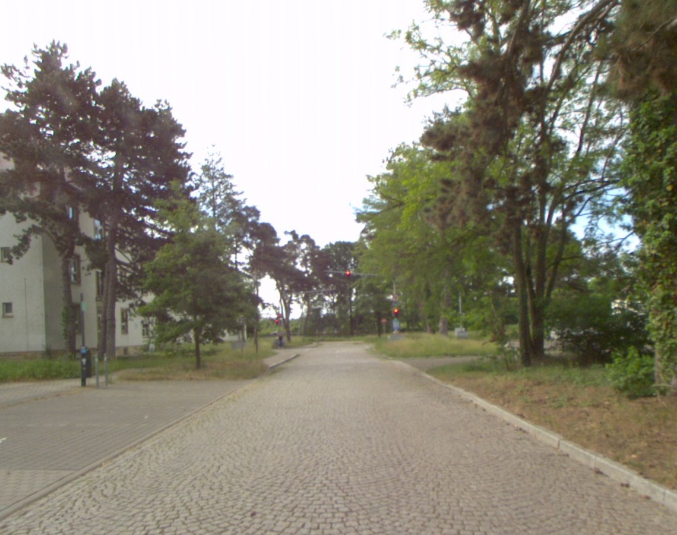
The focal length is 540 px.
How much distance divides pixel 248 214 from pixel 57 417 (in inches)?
2226

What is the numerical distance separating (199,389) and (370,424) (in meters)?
9.47

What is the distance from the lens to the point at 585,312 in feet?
52.4

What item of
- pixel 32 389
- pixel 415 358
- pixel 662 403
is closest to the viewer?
pixel 662 403

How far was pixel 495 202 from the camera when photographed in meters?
12.8

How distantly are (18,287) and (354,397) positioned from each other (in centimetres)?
2852

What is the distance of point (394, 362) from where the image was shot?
27.8 meters

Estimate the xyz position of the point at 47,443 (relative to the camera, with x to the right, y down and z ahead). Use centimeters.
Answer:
(-499, 301, 883)

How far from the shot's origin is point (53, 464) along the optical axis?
24.5 ft

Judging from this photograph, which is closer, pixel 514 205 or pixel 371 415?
pixel 371 415

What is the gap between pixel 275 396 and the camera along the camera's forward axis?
14.4 metres

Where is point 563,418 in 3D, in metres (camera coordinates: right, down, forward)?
(3.55, 2.39, 8.39)

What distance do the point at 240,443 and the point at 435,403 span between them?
5.05 m

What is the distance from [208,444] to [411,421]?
3.82 metres

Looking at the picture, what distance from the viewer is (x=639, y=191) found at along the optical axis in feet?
26.5

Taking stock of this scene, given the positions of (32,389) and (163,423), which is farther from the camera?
(32,389)

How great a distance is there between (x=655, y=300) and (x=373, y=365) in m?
17.4

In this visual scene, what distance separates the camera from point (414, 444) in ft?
25.1

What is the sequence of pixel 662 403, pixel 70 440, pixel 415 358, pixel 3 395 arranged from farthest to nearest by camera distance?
pixel 415 358
pixel 3 395
pixel 70 440
pixel 662 403

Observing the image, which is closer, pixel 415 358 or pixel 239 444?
pixel 239 444

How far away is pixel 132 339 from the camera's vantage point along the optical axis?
1813 inches

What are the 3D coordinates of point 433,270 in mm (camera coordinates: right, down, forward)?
(3202, 165, 18704)

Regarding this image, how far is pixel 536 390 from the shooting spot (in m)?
11.3
